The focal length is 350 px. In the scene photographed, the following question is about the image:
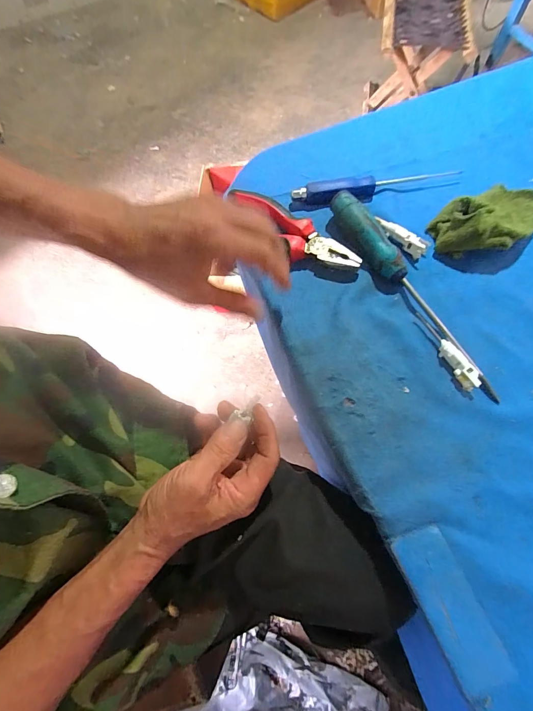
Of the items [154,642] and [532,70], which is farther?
[532,70]

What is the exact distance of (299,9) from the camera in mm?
1643

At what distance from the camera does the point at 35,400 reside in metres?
0.323

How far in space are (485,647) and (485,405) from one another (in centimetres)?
18.8

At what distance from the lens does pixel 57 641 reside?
24.5cm

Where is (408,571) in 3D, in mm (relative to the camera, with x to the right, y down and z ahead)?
(113, 173, 264)

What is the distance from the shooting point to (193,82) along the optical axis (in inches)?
61.13

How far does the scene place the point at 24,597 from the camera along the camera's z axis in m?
0.245

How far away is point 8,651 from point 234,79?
184.9cm

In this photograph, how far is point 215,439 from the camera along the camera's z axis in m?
0.287

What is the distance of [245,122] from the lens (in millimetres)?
1410

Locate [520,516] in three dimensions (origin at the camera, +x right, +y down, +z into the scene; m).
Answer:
(0.210, 0.134, 0.274)

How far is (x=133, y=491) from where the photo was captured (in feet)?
1.066

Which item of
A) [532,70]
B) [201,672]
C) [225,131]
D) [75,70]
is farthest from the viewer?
[75,70]

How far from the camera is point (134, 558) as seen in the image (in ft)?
0.870

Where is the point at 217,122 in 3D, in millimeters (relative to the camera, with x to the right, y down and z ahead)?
(-183, -881, 1432)

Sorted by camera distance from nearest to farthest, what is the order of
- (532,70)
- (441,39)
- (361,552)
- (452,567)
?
(452,567) < (361,552) < (532,70) < (441,39)

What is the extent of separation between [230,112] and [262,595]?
5.256 ft

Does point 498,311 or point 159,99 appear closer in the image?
point 498,311

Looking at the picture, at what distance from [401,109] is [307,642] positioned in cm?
101.8

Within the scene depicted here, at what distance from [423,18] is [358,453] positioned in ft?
4.592

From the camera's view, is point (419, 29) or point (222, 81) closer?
point (419, 29)

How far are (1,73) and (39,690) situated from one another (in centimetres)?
212.8
